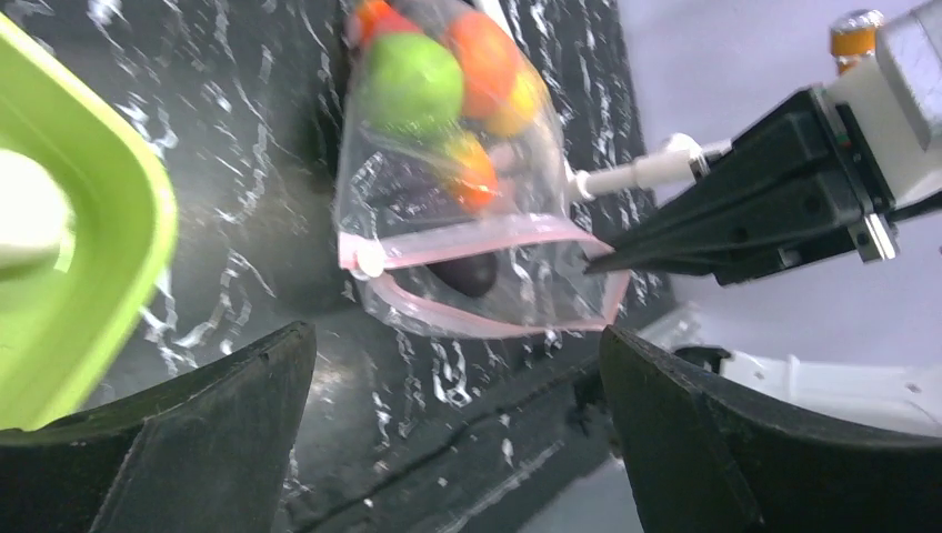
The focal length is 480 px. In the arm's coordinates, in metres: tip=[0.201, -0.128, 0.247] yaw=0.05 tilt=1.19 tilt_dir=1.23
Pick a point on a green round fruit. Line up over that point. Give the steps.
Green round fruit: at (413, 80)
Spot straight below the gripper: (209, 336)
Gap right in the image: about 0.083 m
Gap up in the image: about 0.172 m
Image right, in the arm's axes = (cos(yaw), sin(yaw)) = (cos(0.05), sin(0.05)) = (0.999, 0.050)
Image up, in the arm's axes = (-sin(yaw), cos(yaw)) = (-0.050, 0.999)
Move = gap right * image right + gap up * image up = 0.083 * (0.999, 0.050) + 0.172 * (-0.050, 0.999) = (0.074, 0.176) m
Goal = tip + move = (0.201, -0.128) + (0.074, 0.176) = (0.275, 0.048) m
Length of the move = sqrt(0.074^2 + 0.176^2) = 0.191 m
Lined up before moving (within 0.02 m)? 0.191 >= 0.02, so no
